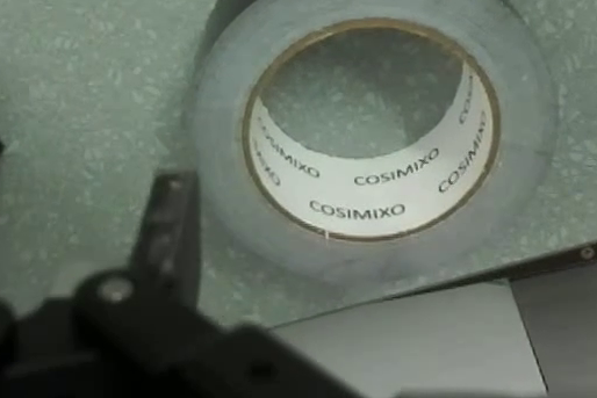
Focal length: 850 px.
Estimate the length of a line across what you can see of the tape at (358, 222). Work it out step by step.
Real size ≈ 11.1 cm
Edge pixels: (190, 129), (545, 67)
Size in pixels = √((545 - 190)² + (129 - 67)²) = 360 px
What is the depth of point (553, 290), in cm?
80.1
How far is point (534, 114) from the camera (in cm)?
26.5
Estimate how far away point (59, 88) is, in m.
0.325
